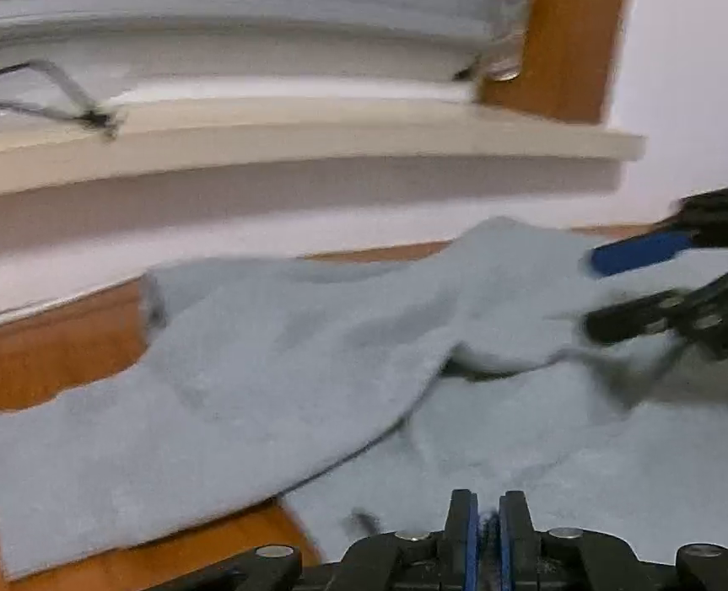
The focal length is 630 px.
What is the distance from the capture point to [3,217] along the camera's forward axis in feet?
1.180

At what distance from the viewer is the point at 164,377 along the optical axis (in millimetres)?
294

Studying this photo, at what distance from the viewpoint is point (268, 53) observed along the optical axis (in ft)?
1.655

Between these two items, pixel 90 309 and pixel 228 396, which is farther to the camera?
pixel 90 309

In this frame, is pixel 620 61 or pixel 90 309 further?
pixel 620 61

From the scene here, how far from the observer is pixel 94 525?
0.687 ft

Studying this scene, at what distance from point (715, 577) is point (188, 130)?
0.360 meters

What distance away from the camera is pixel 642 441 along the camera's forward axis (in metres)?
0.270

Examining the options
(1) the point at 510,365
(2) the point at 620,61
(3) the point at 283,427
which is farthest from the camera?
(2) the point at 620,61

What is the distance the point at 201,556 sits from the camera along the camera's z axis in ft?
0.695

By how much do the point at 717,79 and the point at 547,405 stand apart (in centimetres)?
63.1

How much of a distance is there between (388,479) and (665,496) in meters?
0.117

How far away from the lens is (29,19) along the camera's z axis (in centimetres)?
36.6

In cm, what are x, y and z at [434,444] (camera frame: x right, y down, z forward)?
(2.9, 6.3, 26.4)

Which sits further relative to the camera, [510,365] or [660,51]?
[660,51]

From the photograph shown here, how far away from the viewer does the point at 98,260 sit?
406mm

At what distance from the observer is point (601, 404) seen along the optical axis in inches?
11.63

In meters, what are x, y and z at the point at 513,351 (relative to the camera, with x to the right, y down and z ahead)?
(0.079, 0.030, 0.329)

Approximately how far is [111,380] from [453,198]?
34.8 centimetres

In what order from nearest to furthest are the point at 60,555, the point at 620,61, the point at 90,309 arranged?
1. the point at 60,555
2. the point at 90,309
3. the point at 620,61

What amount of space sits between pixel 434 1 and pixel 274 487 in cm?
46.3

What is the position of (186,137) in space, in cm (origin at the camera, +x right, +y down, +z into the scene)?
(-11.0, -9.5, 36.7)

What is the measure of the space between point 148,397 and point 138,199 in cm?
17.7
